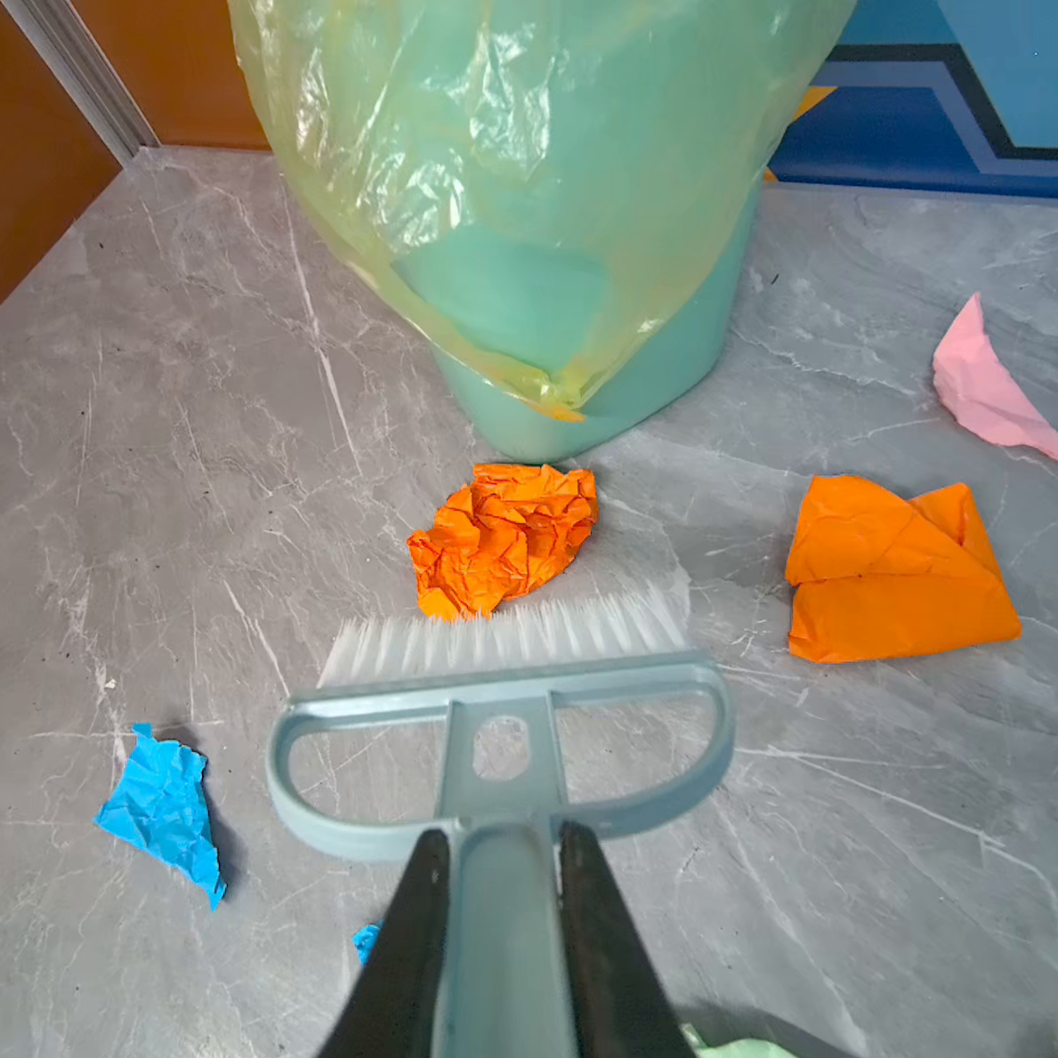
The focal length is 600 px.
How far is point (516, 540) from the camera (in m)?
0.36
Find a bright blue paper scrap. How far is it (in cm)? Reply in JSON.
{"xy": [155, 813], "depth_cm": 34.3}
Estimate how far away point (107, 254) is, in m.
0.63
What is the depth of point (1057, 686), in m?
0.29
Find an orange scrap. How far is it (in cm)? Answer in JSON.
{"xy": [511, 528], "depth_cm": 36.8}
